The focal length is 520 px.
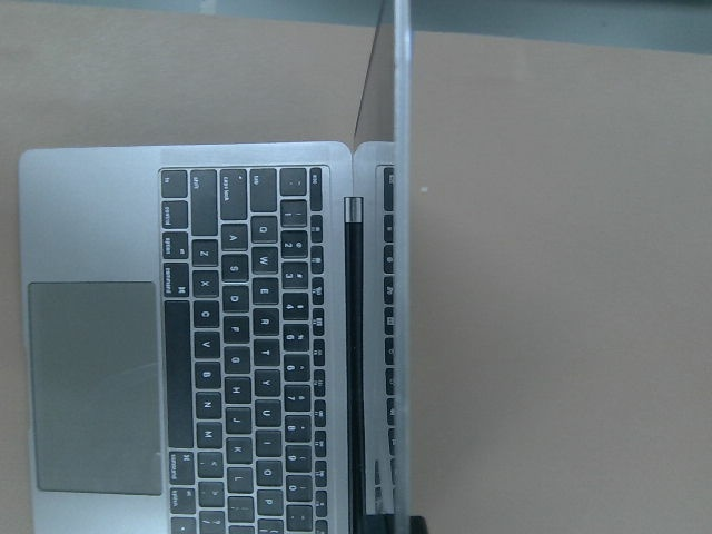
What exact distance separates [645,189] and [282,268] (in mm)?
253

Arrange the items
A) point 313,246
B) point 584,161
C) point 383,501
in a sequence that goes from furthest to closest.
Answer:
point 584,161 → point 313,246 → point 383,501

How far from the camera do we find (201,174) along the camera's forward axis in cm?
33.7

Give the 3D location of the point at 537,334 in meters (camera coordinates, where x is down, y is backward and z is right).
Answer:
(0.045, -0.356, 0.125)

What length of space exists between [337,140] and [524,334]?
0.184m

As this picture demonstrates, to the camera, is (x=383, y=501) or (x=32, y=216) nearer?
(x=383, y=501)

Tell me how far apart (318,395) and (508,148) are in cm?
20.9

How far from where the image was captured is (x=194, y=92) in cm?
34.9

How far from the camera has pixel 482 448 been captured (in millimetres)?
358

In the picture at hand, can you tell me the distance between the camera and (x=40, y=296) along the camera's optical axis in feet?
1.128

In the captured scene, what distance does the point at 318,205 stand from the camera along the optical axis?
329mm

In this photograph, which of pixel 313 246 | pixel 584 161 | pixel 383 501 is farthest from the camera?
pixel 584 161

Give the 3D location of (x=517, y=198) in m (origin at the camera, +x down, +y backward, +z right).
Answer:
(-0.048, -0.353, 0.110)

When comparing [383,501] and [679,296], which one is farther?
[679,296]

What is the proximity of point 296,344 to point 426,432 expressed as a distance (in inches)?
4.39

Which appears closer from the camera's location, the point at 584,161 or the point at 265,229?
the point at 265,229

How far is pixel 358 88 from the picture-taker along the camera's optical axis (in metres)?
0.350

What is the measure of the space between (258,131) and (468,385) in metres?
0.225

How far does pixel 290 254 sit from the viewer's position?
0.330 metres

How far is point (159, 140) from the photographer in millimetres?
347

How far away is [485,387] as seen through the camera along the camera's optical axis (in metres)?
0.357

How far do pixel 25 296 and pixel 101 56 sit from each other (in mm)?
170

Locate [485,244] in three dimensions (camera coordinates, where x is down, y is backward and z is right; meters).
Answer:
(-0.017, -0.354, 0.089)
